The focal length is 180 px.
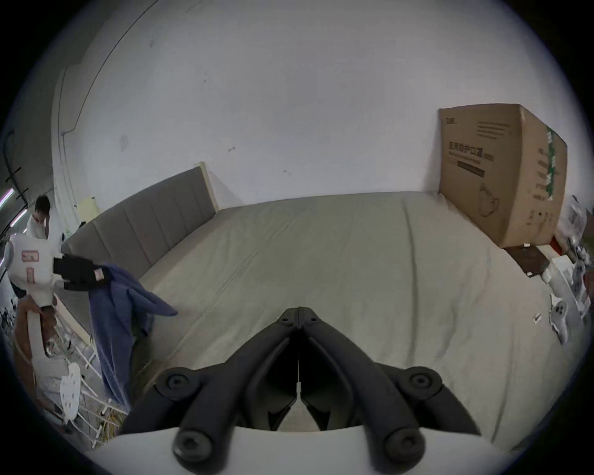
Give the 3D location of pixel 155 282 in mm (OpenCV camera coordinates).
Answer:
(-567, 181, 543)

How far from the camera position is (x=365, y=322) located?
30.4 cm

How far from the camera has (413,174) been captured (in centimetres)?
82.6

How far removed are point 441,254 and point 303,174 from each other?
818 millimetres

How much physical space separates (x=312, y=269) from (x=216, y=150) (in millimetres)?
1028

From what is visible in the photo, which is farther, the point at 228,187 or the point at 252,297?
the point at 228,187

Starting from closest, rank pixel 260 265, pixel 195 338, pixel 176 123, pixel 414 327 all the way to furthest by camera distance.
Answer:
1. pixel 414 327
2. pixel 195 338
3. pixel 260 265
4. pixel 176 123

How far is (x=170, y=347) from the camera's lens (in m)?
0.30

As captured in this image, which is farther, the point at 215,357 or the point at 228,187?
the point at 228,187

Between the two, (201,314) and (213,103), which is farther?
(213,103)

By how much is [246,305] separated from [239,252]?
0.876 ft

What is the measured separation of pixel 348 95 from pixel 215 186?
3.421 ft

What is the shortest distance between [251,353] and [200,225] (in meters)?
1.15

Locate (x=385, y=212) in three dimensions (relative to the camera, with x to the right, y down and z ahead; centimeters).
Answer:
(37.3, -10.7, 68.2)

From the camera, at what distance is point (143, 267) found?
0.63 m

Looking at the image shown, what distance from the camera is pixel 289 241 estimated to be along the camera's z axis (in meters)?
0.63

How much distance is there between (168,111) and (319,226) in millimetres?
1433

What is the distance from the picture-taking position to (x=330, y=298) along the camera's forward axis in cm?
37.7

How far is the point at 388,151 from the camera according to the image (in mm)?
803

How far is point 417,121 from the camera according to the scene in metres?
0.66

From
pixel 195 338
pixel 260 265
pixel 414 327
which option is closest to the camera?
pixel 414 327

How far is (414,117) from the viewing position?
0.66 metres

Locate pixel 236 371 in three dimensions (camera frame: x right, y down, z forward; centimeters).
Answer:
(-2.3, 5.1, 5.1)
